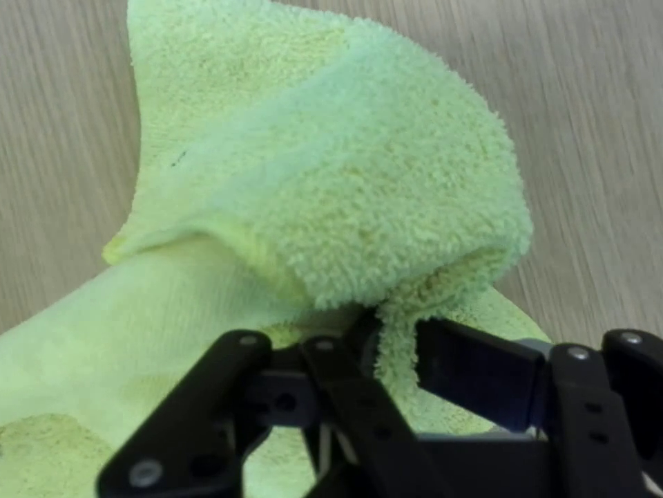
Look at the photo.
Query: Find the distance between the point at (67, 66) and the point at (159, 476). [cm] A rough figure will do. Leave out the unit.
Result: 19
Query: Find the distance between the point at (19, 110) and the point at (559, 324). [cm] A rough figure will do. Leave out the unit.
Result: 24
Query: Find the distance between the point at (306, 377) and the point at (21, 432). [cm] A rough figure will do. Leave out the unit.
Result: 17
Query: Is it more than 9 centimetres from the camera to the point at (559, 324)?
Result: yes
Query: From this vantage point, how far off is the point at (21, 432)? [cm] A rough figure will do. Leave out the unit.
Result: 22
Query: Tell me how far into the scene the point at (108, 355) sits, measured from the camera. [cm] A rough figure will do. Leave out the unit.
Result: 15
